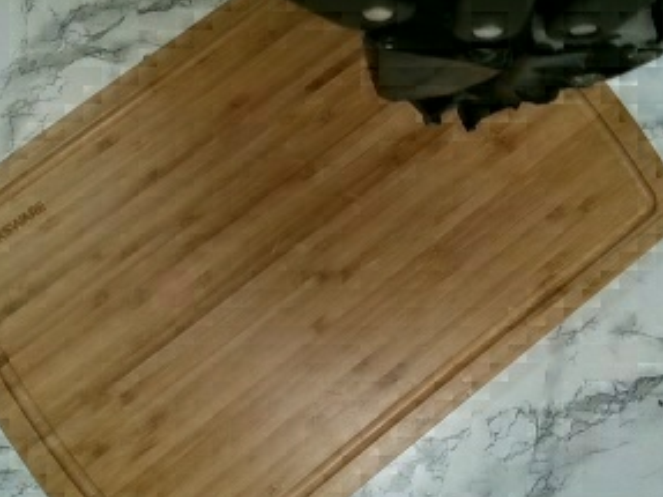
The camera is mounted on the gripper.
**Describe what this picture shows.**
A brown wooden cutting board with a groove near its edge lies at an angle on a white and grey marble-patterned surface, with part of a black gripper at the top.

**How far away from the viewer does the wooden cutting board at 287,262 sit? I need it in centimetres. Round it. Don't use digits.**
forty-four centimetres

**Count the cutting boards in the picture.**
There is one cutting board.

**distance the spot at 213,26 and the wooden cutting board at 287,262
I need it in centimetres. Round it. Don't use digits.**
seventeen centimetres

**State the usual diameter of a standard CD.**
A standard CD is 12 centimetres across.

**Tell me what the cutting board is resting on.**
The cutting board is resting on a white surface with grey marble-like veins.

